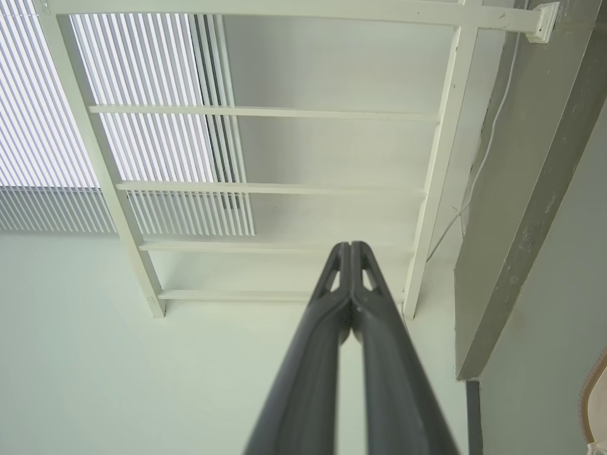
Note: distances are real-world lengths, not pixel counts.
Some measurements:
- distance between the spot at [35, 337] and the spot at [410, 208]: 137.2 cm
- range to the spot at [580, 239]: 54.2 cm
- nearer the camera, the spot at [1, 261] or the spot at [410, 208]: The spot at [410, 208]
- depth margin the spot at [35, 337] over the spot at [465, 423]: 20.1 cm
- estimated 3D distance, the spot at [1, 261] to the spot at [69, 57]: 97.3 cm
